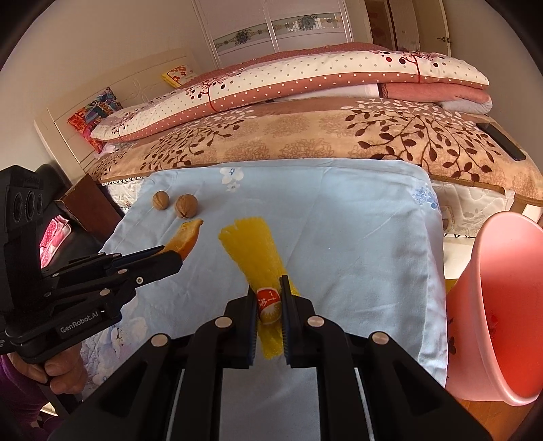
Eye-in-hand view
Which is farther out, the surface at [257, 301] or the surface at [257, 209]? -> surface at [257, 209]
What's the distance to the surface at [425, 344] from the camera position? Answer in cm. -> 10.9
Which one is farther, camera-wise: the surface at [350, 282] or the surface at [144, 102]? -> surface at [144, 102]
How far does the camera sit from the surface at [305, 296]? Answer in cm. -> 18.1
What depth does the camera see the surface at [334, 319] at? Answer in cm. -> 15.9
